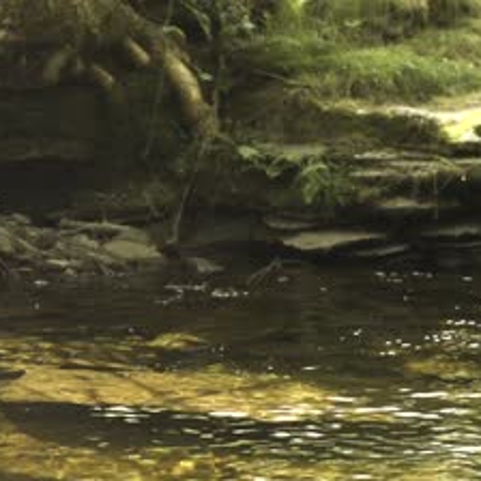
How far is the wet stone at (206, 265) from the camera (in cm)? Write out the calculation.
Endpoints: (186, 264), (223, 268)
True span ≈ 33.2 cm
Apparent span = √((223 − 186)² + (268 − 264)²) = 37 px
Focal length ≈ 2420 px
Depth = focal length × true span / apparent span = 2420 × 33.2 / 37 = 2171.5 cm
